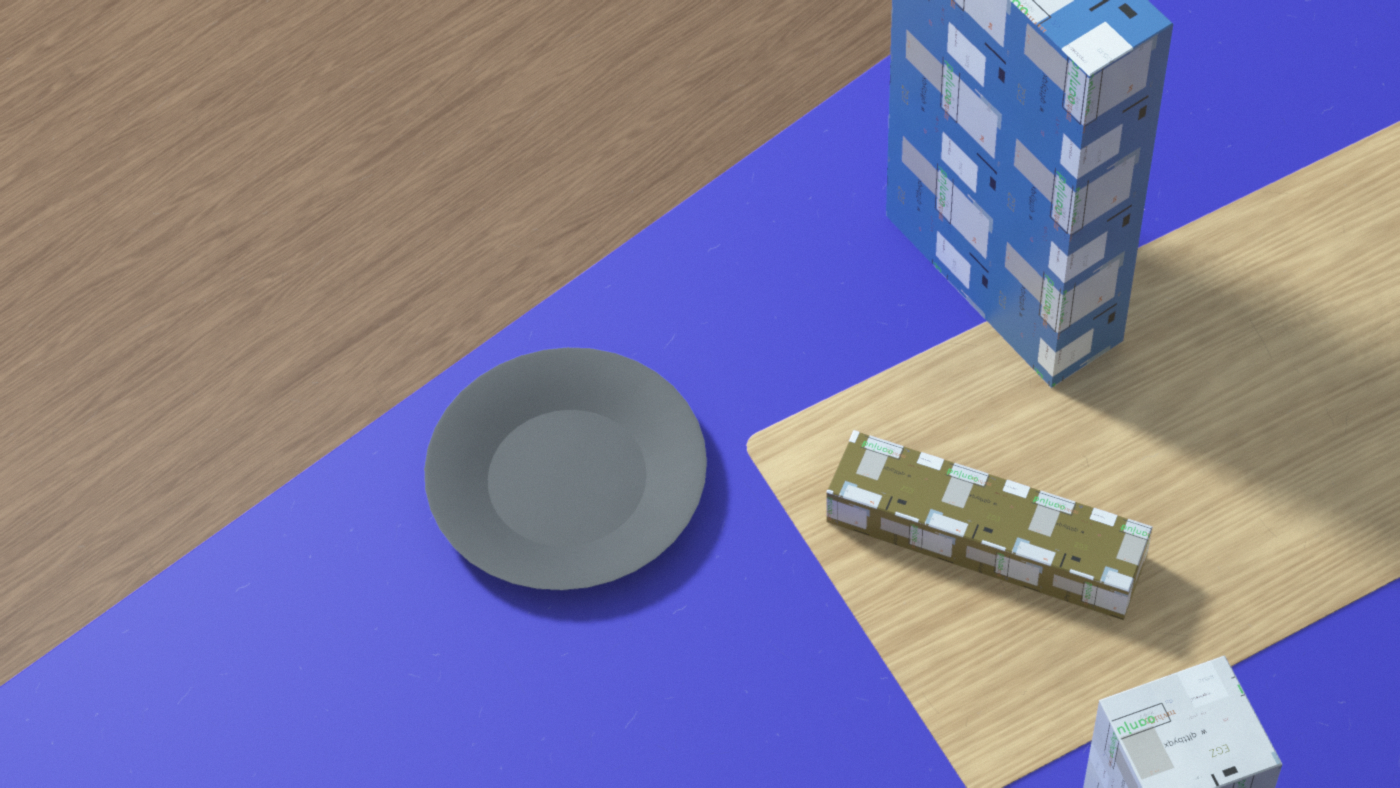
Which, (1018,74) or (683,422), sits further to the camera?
(683,422)

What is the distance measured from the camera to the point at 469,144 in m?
2.961

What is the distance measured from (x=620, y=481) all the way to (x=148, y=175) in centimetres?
132.9

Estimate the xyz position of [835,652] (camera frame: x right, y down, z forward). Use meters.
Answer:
(0.082, 0.157, 1.704)

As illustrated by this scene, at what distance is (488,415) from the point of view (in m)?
1.793

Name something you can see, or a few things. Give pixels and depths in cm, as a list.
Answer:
- box (1028,160): 165.0 cm

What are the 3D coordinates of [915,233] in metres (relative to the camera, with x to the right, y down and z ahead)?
(0.142, -0.106, 1.850)

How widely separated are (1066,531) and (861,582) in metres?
0.130

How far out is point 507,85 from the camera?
3.002m

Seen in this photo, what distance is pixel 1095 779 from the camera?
153.1 cm

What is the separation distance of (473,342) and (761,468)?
1089mm

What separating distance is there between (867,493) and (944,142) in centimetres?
22.2

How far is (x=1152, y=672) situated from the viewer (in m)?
1.687

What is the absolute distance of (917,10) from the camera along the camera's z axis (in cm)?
166.9

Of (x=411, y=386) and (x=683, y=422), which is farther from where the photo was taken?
(x=411, y=386)

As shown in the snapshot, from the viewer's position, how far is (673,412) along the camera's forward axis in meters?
1.783

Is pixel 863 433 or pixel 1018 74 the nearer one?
pixel 1018 74

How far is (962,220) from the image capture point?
177.5 cm
